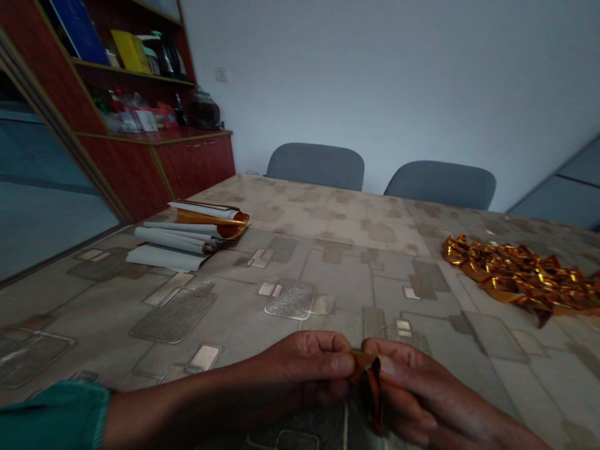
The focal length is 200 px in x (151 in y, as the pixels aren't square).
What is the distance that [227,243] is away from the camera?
412 millimetres

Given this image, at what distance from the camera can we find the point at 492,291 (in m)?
0.329

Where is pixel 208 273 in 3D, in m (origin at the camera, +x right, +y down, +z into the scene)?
(-0.150, 0.106, 0.341)

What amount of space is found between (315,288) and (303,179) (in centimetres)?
59.6

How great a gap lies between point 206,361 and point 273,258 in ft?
0.641

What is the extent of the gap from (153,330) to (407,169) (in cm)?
89.6

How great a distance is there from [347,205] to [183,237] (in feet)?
1.506

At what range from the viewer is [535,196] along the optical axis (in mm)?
1344

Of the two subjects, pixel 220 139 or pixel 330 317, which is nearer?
pixel 330 317

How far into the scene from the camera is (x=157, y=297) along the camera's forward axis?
29.7cm

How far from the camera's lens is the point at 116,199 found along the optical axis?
4.297 ft

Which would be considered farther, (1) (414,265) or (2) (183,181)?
(2) (183,181)

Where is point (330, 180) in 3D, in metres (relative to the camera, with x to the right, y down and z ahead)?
(0.125, -0.238, 0.786)

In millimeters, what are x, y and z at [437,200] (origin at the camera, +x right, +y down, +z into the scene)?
(546, -129, 733)

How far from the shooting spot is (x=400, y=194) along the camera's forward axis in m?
0.753

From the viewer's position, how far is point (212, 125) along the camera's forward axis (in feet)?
4.809

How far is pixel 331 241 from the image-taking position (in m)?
0.442

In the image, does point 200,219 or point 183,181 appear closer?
point 200,219

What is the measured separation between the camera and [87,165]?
1171 mm

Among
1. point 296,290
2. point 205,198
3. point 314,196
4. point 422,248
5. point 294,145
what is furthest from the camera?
point 294,145

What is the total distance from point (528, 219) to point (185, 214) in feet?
3.579

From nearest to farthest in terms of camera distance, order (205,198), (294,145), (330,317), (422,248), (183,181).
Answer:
(330,317)
(422,248)
(205,198)
(294,145)
(183,181)

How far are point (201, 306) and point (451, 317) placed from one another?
0.376m
